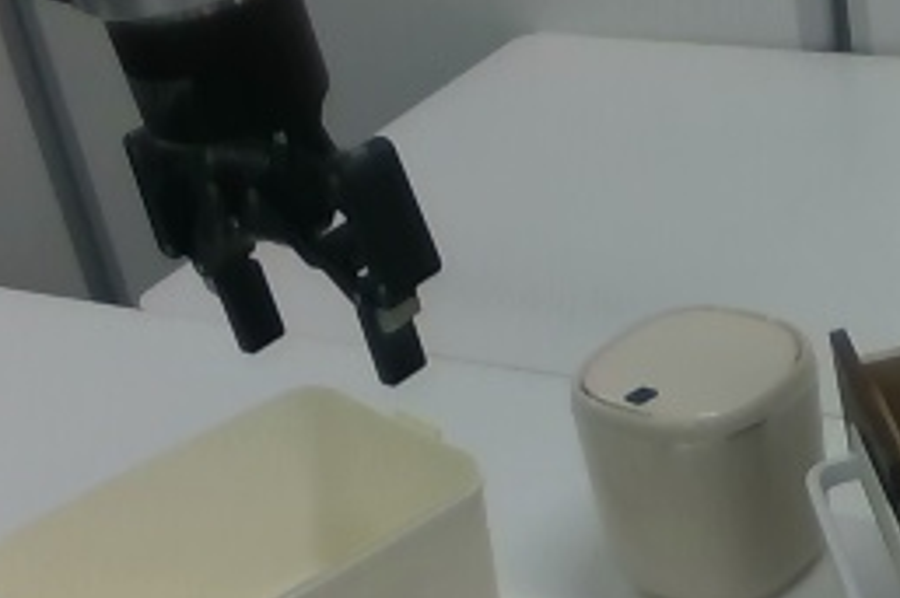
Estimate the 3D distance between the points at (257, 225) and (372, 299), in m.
0.064
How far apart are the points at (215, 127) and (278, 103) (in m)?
0.026
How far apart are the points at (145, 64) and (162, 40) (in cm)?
1.3
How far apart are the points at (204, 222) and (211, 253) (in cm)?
2.3
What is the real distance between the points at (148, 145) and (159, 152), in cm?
0.6
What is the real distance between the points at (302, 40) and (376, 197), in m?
0.068
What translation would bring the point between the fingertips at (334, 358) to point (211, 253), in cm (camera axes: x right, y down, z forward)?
-5.0, -4.4, -1.1
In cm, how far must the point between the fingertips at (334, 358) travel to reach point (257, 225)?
7.0
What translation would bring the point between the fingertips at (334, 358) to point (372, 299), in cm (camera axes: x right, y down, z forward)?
2.8, -1.9, -6.2
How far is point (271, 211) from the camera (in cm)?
84.2
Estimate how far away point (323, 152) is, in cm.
83.6
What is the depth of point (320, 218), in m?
0.854
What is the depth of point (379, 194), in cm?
82.3
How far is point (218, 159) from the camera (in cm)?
85.8
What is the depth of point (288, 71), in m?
0.817
